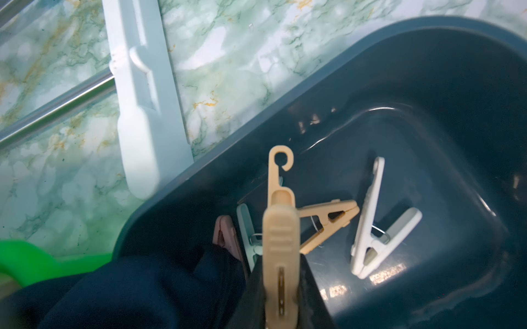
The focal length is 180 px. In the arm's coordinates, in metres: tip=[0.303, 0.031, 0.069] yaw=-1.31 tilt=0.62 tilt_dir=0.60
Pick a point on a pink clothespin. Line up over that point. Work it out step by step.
Pink clothespin: pixel (226, 239)
Where the gripper would land: (274, 265)
Error right in the image: about -0.048 m
Error up in the image: about -0.001 m
Image right, in the arm's axes = (cos(yaw), sin(yaw)) = (cos(-1.31), sin(-1.31)) = (0.258, -0.966)
Image up, in the arm's axes = (-sin(yaw), cos(yaw)) = (0.966, 0.258)
Move = error right * image right + error up * image up = -0.048 * (0.258, -0.966) + (-0.001) * (0.966, 0.258) = (-0.013, 0.046) m
Goal = tip + move = (0.303, 0.031) + (-0.013, 0.046) = (0.290, 0.077) m
Length of the move = sqrt((-0.013)^2 + 0.046^2) = 0.048 m
Already lined up (within 0.02 m)? 0.048 >= 0.02, so no
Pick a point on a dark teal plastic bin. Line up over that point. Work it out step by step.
Dark teal plastic bin: pixel (428, 71)
Where the gripper would land: (274, 265)
Error right in the image: about 0.085 m
Error up in the image: about 0.101 m
Image right, in the arm's axes = (cos(yaw), sin(yaw)) = (cos(-1.31), sin(-1.31)) = (0.258, -0.966)
Image up, in the arm's axes = (-sin(yaw), cos(yaw)) = (0.966, 0.258)
Move = error right * image right + error up * image up = 0.085 * (0.258, -0.966) + 0.101 * (0.966, 0.258) = (0.119, -0.056) m
Goal = tip + move = (0.303, 0.031) + (0.119, -0.056) = (0.422, -0.025) m
Length of the move = sqrt(0.119^2 + (-0.056)^2) = 0.132 m
Already lined up (within 0.02 m)? 0.132 >= 0.02, so no
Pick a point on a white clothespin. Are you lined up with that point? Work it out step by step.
White clothespin: pixel (373, 227)
Where the gripper would land: (274, 265)
Error right in the image: about 0.060 m
Error up in the image: about 0.011 m
Image right, in the arm's axes = (cos(yaw), sin(yaw)) = (cos(-1.31), sin(-1.31)) = (0.258, -0.966)
Image up, in the arm's axes = (-sin(yaw), cos(yaw)) = (0.966, 0.258)
Move = error right * image right + error up * image up = 0.060 * (0.258, -0.966) + 0.011 * (0.966, 0.258) = (0.026, -0.055) m
Goal = tip + move = (0.303, 0.031) + (0.026, -0.055) = (0.329, -0.024) m
Length of the move = sqrt(0.026^2 + (-0.055)^2) = 0.061 m
Lined up (within 0.02 m)? 0.061 >= 0.02, so no
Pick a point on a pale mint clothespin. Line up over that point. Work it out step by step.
Pale mint clothespin: pixel (245, 225)
Where the gripper would land: (274, 265)
Error right in the image: about -0.034 m
Error up in the image: about 0.009 m
Image right, in the arm's axes = (cos(yaw), sin(yaw)) = (cos(-1.31), sin(-1.31)) = (0.258, -0.966)
Image up, in the arm's axes = (-sin(yaw), cos(yaw)) = (0.966, 0.258)
Move = error right * image right + error up * image up = -0.034 * (0.258, -0.966) + 0.009 * (0.966, 0.258) = (0.000, 0.035) m
Goal = tip + move = (0.303, 0.031) + (0.000, 0.035) = (0.303, 0.066) m
Length of the move = sqrt(0.000^2 + 0.035^2) = 0.035 m
Already lined up (within 0.02 m)? 0.035 >= 0.02, so no
